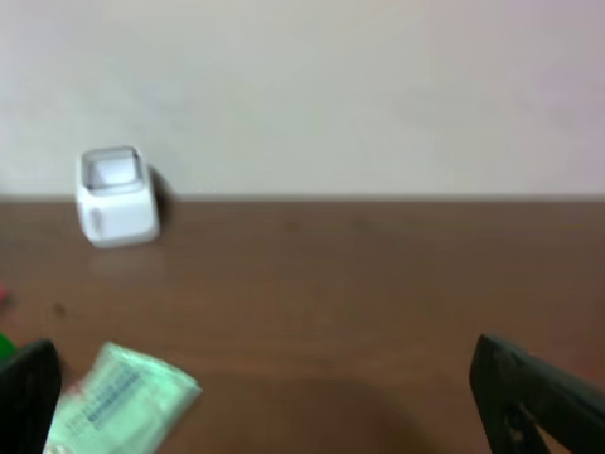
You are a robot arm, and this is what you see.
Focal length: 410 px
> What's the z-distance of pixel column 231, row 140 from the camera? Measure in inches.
22.7 inches
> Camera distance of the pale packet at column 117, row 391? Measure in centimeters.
27.1 centimeters
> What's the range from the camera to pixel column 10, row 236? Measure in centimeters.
50.6 centimeters
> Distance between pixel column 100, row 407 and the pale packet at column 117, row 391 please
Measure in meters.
0.015 meters
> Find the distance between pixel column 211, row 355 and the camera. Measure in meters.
0.339 meters
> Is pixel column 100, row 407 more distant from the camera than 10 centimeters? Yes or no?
yes
